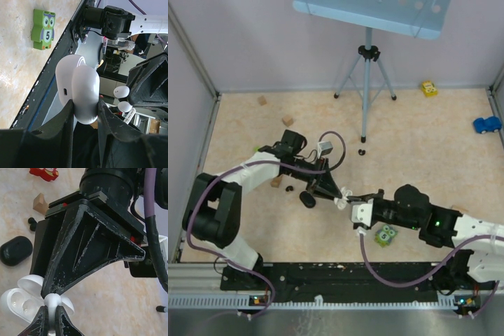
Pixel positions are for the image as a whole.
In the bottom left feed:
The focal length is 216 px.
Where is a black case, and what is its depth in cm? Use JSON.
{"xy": [16, 250], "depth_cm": 34.4}
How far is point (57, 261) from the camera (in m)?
0.179
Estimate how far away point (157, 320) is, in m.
0.615
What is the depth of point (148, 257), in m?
0.256
